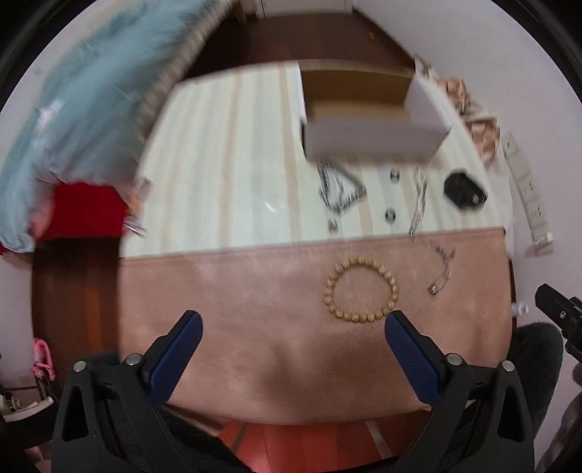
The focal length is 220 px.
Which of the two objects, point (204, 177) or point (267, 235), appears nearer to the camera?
point (267, 235)

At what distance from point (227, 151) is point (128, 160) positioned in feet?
0.724

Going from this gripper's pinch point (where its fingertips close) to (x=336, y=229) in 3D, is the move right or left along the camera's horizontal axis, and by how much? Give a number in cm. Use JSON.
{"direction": "right", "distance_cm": 4.9}

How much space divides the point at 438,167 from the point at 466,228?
9.4 centimetres

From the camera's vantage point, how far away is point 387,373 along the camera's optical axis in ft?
0.666

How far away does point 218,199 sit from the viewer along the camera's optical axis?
0.866 feet

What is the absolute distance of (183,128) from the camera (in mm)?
302

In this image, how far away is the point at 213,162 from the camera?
27.9 centimetres

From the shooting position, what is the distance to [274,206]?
0.841ft

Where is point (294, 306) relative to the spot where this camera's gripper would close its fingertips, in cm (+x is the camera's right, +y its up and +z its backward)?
(0.2, -2.8, -9.8)

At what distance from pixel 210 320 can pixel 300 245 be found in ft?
0.434

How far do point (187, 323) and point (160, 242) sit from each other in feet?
0.689

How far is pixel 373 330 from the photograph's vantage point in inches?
8.53

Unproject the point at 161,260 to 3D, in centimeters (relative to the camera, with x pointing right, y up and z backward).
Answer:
(-16.7, -1.7, -25.1)

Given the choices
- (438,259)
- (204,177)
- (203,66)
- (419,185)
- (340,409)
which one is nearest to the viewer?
(340,409)

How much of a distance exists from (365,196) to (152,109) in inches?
19.68

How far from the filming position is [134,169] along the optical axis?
339 mm

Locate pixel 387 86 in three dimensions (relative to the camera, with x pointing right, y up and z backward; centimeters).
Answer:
(14.3, 24.2, -24.8)

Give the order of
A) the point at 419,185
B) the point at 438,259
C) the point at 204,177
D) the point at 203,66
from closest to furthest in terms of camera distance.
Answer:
the point at 438,259 < the point at 419,185 < the point at 204,177 < the point at 203,66

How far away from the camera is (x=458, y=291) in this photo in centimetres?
21.6

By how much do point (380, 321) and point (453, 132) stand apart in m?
0.331

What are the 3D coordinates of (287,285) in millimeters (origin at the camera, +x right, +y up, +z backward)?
(-5, -41, -234)

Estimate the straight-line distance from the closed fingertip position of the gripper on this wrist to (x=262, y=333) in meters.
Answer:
0.114

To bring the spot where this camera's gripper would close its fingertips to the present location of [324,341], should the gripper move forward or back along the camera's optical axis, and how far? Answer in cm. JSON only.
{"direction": "forward", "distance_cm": 8.8}

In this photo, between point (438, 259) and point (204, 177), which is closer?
point (438, 259)

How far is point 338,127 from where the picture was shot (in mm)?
207
